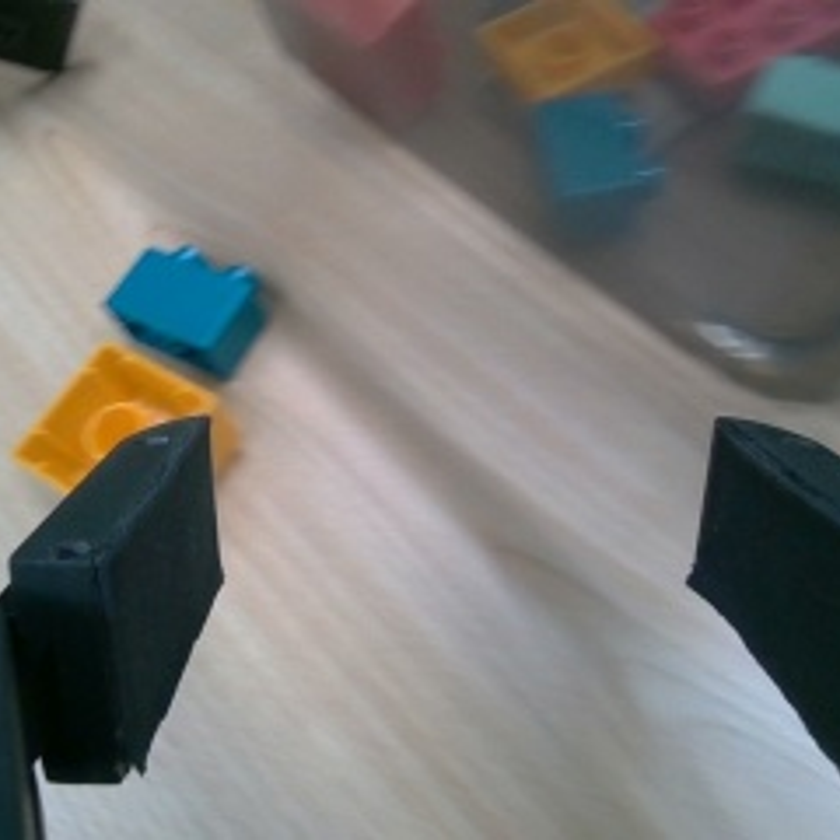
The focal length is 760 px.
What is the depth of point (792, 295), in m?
0.168
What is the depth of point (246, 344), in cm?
18.1
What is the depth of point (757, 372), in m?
0.162
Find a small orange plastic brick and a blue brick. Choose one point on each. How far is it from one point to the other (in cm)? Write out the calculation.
Small orange plastic brick: at (127, 393), depth: about 16.4 cm
Blue brick: at (183, 306), depth: about 17.4 cm
Offset in the image plane: about 2.2 cm
Depth offset = 17.4 - 16.4 = 1.0 cm
Distance = sqrt(offset in the image plane^2 + depth offset^2) = sqrt(2.2^2 + 1.0^2) = 2.4 cm
